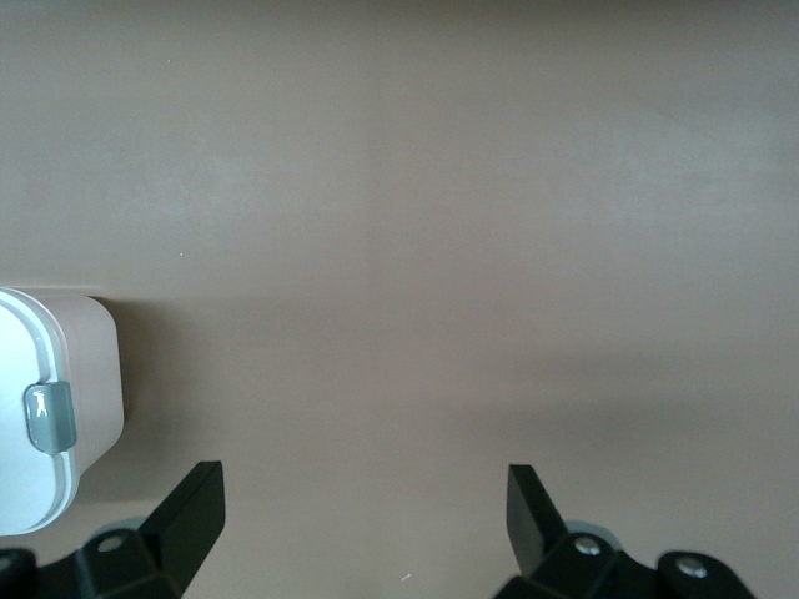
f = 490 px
Q: How far ahead of the fingertips, in the direction they point, is the white lid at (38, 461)? Report lengths in cm. Digits only.
A: 25.7
Q: Lateral shift needed to align the end effector with the white lid? Report lengths in cm.
A: left: 31.4
